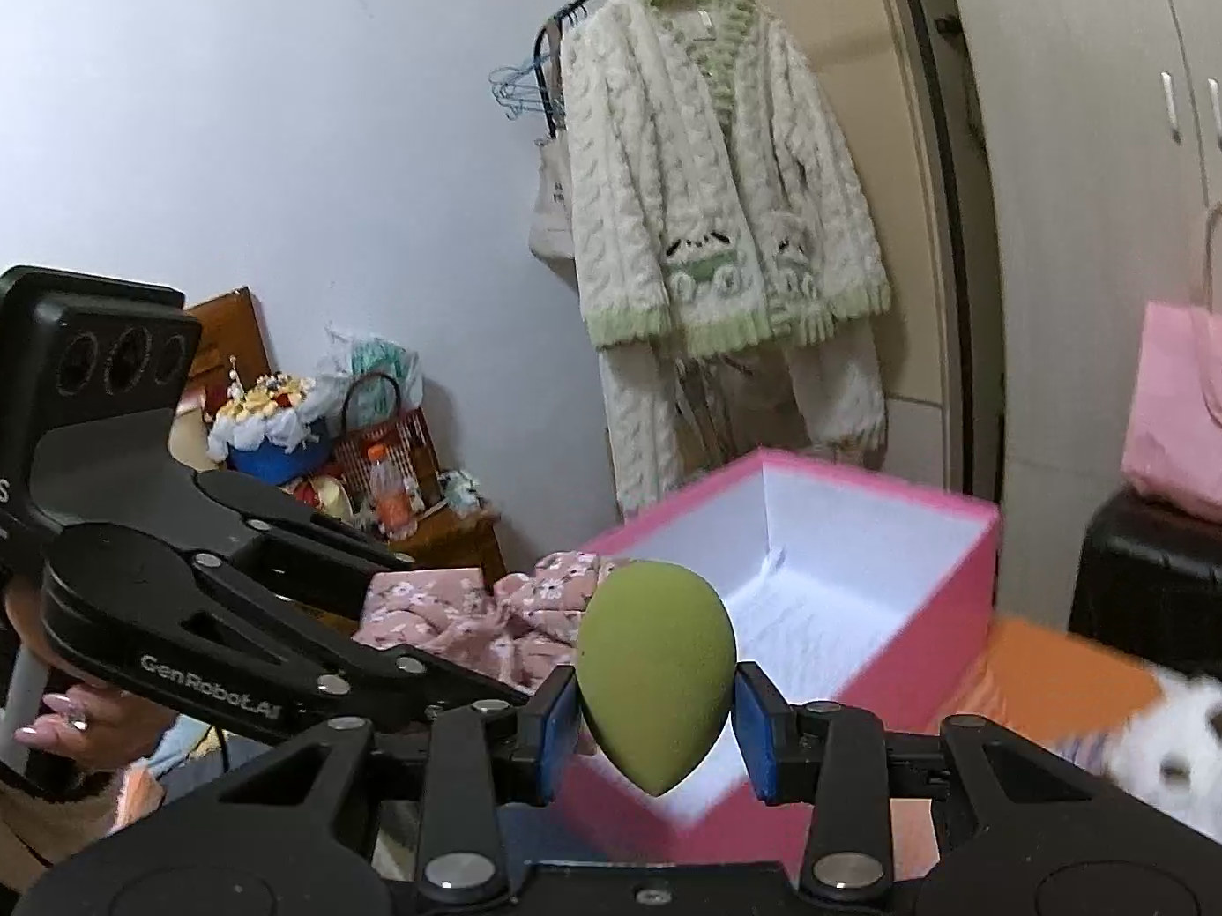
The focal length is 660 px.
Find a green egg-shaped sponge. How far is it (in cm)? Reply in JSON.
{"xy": [655, 663], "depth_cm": 13.5}
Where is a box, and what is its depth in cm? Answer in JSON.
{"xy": [851, 580], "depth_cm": 48.4}
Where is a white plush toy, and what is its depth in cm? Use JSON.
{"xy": [1180, 755], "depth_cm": 23.0}
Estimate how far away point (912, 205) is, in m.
1.015
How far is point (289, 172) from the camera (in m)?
1.076
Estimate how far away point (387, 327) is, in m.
1.315
